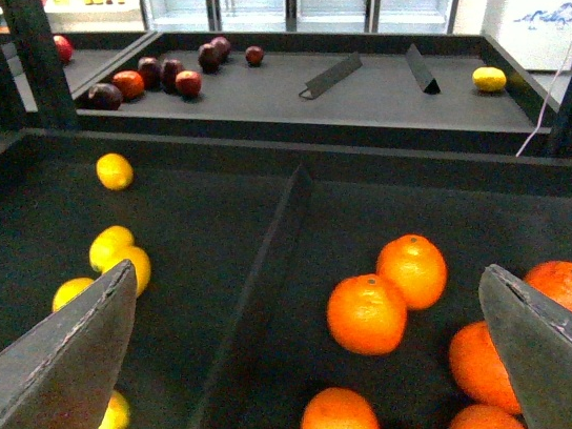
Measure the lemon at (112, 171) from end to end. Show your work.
True span ≈ 6.8 cm
Endpoints: (97, 171), (133, 171)
Span in pixels = 133 - 97 = 36 px
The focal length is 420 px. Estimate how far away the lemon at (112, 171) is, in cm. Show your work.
Distance from the camera = focal length · true span / span in pixels = 420 · 6.8 / 36 = 79.3 cm
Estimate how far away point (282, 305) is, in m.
0.587
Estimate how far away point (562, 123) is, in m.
0.780
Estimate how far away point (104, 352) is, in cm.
8.4
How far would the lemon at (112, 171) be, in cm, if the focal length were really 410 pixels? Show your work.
Distance from the camera = focal length · true span / span in pixels = 410 · 6.8 / 36 = 77.4 cm
